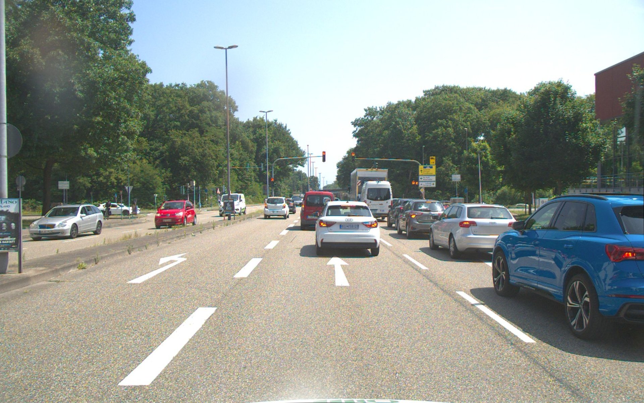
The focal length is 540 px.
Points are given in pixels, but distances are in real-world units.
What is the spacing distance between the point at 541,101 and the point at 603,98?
779 inches

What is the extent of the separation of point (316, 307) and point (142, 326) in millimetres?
2366

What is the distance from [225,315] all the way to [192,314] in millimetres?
429

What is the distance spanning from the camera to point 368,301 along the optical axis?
8.01 metres

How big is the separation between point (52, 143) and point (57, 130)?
0.82 m

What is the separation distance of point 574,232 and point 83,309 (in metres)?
6.44

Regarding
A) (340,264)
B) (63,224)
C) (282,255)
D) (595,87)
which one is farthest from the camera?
(595,87)

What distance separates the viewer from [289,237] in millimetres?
20561

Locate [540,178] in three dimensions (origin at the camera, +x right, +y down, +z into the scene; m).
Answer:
(13.52, -1.19, 34.31)

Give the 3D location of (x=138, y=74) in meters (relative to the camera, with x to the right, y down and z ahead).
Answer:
(-11.48, -7.17, 32.87)

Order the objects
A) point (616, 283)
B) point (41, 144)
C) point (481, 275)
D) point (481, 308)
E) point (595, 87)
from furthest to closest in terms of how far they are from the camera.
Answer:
point (595, 87) > point (41, 144) > point (481, 275) > point (481, 308) > point (616, 283)

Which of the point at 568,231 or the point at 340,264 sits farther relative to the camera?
the point at 340,264

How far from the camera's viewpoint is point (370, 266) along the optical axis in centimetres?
1196

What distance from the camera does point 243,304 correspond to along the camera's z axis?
25.1 ft

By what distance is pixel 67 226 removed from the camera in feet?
76.8

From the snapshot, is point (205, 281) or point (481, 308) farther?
point (205, 281)

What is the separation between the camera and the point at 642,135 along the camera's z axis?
19.8m

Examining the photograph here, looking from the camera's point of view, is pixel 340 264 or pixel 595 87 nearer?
pixel 340 264

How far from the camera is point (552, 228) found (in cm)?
737

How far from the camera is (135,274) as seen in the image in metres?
10.5

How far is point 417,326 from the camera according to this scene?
650cm

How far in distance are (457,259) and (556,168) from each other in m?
22.1

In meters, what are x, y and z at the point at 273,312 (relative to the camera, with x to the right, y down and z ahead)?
(-0.71, 1.45, 7.18)
